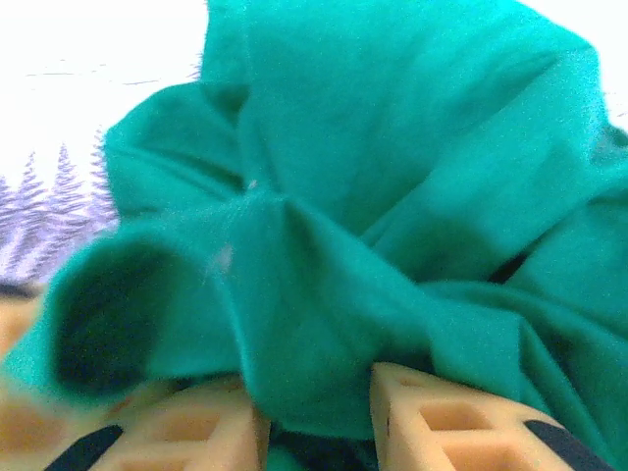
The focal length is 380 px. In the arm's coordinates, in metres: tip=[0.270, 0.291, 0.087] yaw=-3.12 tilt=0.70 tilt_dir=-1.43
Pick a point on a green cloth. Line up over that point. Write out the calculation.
Green cloth: pixel (328, 200)
Where the gripper would land: (321, 381)
Gap right in the image ~ 0.000 m
Gap up in the image ~ 0.056 m
Image right, in the arm's axes = (cos(yaw), sin(yaw)) = (cos(-3.12), sin(-3.12)) = (-1.000, -0.022)
Image up, in the arm's axes = (-sin(yaw), cos(yaw)) = (0.022, -1.000)
Move = gap right * image right + gap up * image up = 0.000 * (-1.000, -0.022) + 0.056 * (0.022, -1.000) = (0.001, -0.056) m
Goal = tip + move = (0.270, 0.291) + (0.001, -0.056) = (0.271, 0.235) m
Length of the move = sqrt(0.001**2 + (-0.056)**2) = 0.056 m
Lined up already (within 0.02 m)? 0.056 >= 0.02, so no
